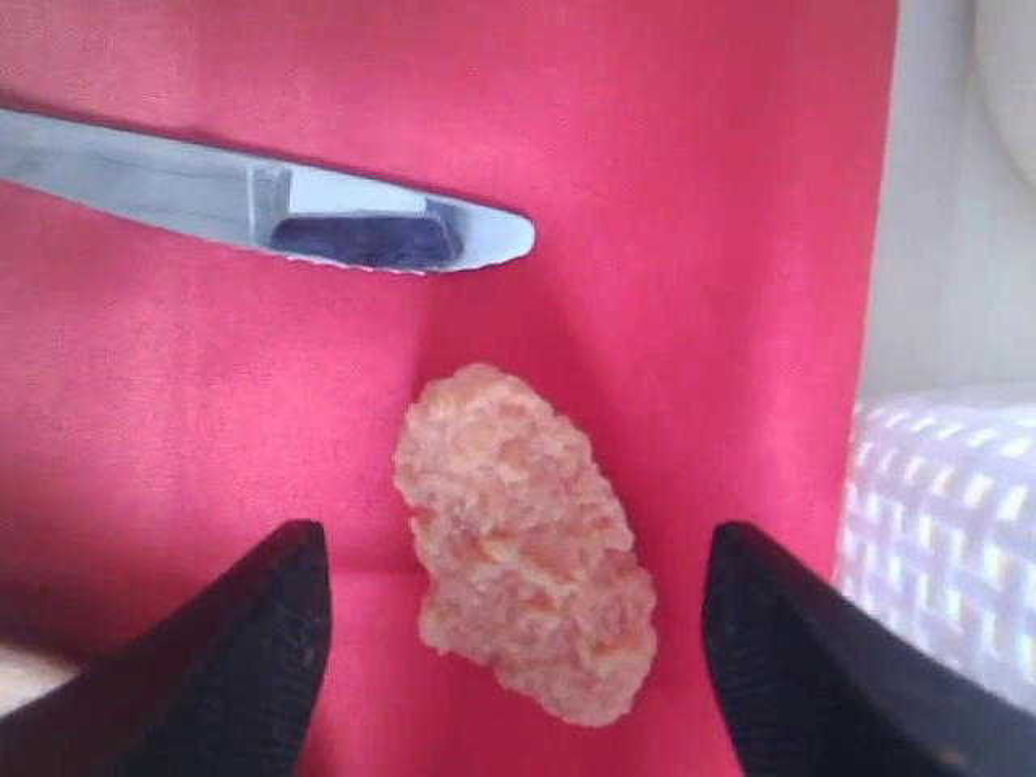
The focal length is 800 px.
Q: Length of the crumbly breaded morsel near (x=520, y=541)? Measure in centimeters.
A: Around 6.7 centimeters long.
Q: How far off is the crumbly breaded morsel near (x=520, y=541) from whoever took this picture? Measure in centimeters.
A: Maybe 13.5 centimeters.
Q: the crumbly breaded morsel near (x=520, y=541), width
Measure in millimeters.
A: It measures about 38 millimeters.
